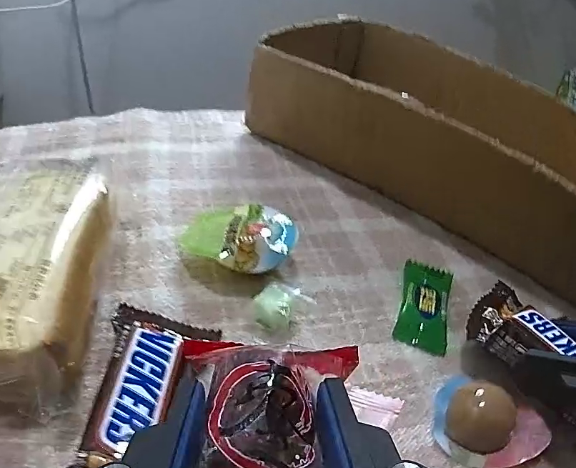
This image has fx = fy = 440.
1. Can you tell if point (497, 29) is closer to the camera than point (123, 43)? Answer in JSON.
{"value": false}
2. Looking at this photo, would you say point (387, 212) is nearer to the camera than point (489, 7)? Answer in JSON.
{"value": true}
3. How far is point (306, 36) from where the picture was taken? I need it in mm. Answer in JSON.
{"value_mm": 295}
